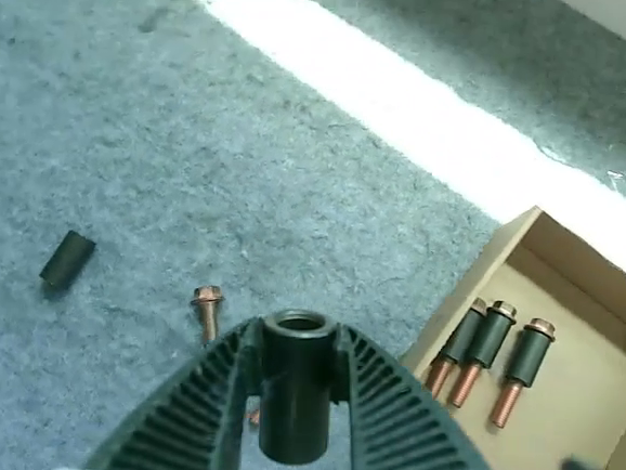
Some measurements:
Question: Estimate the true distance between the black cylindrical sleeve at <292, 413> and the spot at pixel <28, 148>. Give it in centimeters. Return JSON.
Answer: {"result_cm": 30.4}

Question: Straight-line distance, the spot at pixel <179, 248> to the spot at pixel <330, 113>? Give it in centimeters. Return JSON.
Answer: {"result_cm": 14.7}

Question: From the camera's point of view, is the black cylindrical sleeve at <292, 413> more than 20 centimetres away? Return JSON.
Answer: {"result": false}

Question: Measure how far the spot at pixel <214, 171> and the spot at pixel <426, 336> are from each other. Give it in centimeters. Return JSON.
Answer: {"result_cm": 18.0}

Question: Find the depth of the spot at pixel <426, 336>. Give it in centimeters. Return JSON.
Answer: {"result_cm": 30.3}

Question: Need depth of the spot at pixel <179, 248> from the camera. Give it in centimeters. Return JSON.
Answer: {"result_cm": 32.6}

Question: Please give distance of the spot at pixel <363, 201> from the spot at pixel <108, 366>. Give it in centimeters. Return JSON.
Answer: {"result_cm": 19.7}

